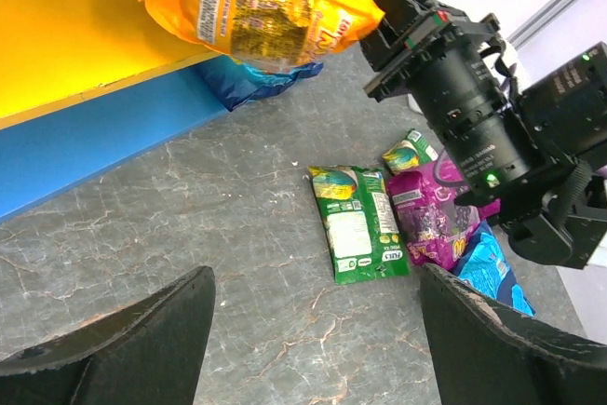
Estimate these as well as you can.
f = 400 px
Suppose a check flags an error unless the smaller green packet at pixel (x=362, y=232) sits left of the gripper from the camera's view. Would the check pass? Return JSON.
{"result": "no"}
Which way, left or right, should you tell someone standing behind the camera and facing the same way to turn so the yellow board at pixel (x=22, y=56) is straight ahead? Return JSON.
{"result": "left"}
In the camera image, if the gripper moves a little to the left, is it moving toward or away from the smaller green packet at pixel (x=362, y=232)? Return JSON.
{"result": "away from"}
